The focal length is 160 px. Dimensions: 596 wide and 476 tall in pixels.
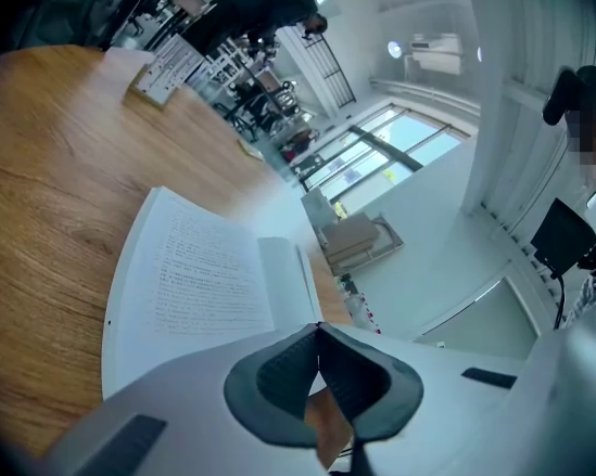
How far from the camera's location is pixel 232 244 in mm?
251

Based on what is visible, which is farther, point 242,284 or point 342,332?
point 242,284

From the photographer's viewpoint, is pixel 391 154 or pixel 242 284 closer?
pixel 242 284

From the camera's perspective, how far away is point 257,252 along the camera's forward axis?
300 mm

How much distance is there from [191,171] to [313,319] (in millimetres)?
369

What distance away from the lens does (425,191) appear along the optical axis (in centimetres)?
243.7

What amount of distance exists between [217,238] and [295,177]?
482.1 cm

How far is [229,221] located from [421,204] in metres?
3.15

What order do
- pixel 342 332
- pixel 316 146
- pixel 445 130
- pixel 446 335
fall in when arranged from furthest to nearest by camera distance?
pixel 316 146 → pixel 445 130 → pixel 446 335 → pixel 342 332

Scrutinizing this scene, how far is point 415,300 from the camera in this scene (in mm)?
1904

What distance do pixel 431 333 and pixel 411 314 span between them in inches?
14.68

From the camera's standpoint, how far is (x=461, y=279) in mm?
1638

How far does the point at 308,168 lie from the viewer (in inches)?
185.46

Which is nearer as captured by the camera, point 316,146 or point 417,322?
point 417,322

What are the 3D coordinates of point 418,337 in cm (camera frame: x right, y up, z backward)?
(158.9, -134.7, -165.4)

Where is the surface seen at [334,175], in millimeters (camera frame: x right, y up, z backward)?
(967, 1693, -4170)

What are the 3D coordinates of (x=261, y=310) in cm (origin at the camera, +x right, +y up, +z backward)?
(-5.3, -10.2, -21.9)

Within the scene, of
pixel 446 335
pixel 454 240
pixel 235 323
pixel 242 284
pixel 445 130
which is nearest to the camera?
pixel 235 323

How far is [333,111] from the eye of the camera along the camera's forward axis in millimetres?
4851

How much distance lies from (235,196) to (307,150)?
17.310 feet

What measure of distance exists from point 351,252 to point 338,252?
0.691 ft

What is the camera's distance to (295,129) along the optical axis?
4801 millimetres

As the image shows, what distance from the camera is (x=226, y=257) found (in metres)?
0.22
